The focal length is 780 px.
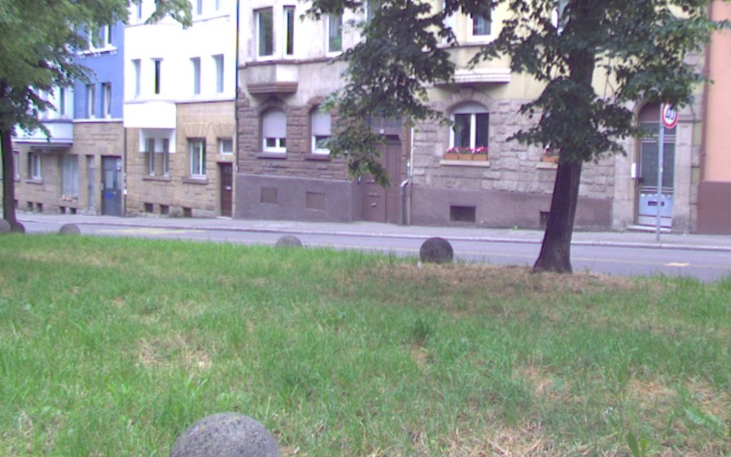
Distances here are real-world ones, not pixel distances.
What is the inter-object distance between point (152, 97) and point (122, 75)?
7.88ft

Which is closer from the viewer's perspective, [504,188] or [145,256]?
[145,256]

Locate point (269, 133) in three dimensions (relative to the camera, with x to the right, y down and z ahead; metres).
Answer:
(-3.44, -3.33, 28.19)

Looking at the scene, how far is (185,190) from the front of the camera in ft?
103

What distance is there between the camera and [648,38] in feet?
22.3

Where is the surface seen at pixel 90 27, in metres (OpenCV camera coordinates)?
(-12.93, -9.24, 37.29)

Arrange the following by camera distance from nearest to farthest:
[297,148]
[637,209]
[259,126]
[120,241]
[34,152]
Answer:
1. [120,241]
2. [637,209]
3. [297,148]
4. [259,126]
5. [34,152]

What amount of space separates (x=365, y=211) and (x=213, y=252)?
55.3 ft

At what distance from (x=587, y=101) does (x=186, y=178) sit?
2591cm

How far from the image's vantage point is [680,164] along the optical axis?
1753cm

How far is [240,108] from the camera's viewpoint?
1137 inches

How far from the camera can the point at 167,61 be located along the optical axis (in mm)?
32178

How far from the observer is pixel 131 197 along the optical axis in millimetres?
35068

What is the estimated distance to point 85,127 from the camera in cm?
3733

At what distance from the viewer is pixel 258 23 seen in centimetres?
2709

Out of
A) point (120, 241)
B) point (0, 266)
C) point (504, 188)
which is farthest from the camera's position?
point (504, 188)

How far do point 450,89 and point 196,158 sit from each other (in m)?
12.6

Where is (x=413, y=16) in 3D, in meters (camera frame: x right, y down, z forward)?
(0.50, -2.09, 7.82)

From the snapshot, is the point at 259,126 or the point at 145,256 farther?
the point at 259,126

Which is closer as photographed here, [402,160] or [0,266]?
[0,266]

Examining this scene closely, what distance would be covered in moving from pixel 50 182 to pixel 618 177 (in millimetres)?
30310

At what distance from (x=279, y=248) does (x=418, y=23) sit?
307 cm

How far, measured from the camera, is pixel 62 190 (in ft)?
128
